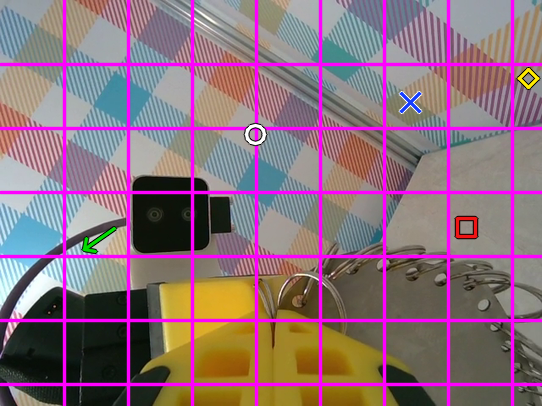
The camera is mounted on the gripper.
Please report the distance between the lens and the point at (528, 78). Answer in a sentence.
The camera is 472 mm from the point at (528, 78).
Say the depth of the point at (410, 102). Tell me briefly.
660 mm, roughly.
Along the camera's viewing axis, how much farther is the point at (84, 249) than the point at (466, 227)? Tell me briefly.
Estimated 154 mm.
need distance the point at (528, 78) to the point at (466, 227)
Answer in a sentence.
The distance is about 232 mm.
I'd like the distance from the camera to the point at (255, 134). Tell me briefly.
766 mm.
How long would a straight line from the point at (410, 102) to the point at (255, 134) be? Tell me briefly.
Approximately 331 mm.
